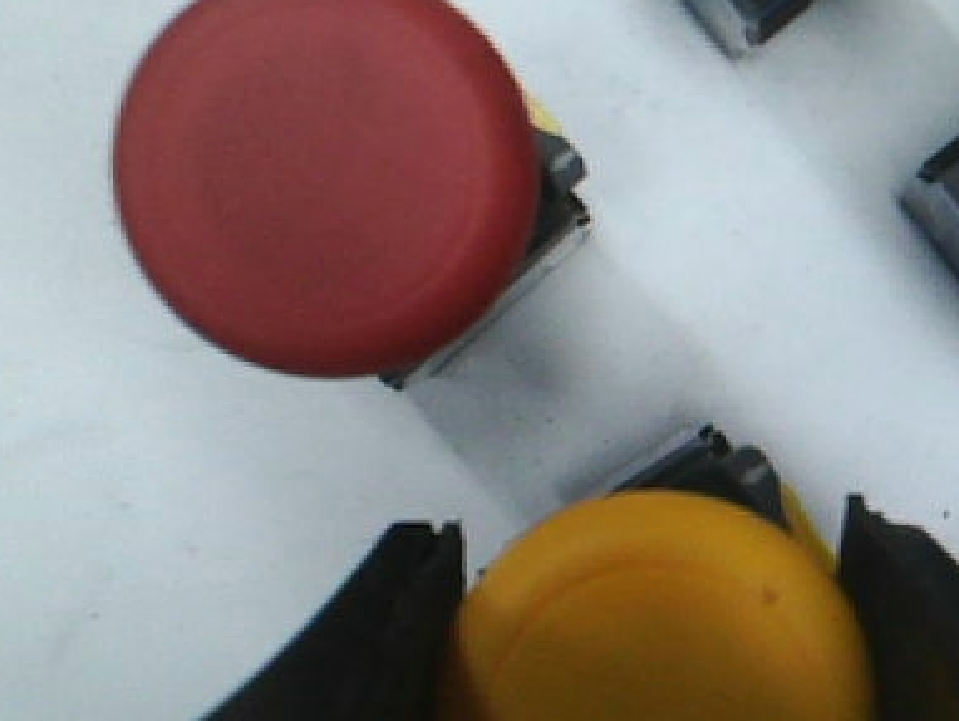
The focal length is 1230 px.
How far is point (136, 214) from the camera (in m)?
0.11
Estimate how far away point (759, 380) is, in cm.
18.6
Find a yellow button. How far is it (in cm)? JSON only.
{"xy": [658, 692], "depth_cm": 10.3}
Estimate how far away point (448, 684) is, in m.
0.11
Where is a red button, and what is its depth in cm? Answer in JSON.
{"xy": [330, 167], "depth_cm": 11.0}
